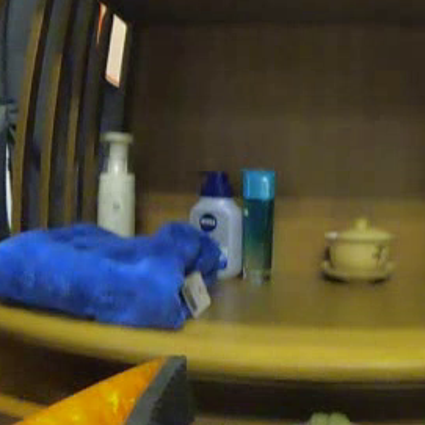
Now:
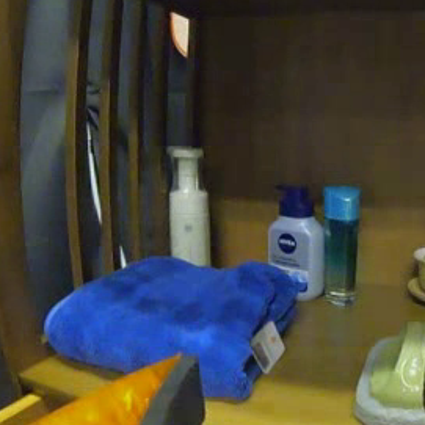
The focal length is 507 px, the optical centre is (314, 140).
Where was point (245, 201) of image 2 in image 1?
[167, 194]
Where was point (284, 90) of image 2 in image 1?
[209, 92]
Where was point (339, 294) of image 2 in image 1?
[257, 272]
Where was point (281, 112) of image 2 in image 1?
[205, 111]
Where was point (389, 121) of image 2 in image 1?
[301, 121]
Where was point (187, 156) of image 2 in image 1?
[119, 139]
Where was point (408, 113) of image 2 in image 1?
[318, 114]
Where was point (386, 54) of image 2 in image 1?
[300, 63]
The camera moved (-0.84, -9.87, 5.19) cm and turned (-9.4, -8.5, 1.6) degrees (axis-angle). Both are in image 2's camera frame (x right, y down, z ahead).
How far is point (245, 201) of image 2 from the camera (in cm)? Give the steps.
Match in image 1: (167, 194)
Lens distortion: too large to triangulate
Depth by eye ≈ 54.1 cm
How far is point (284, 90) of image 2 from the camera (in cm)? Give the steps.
Match in image 1: (209, 92)
Lens distortion: too large to triangulate
Depth by eye ≈ 52.8 cm
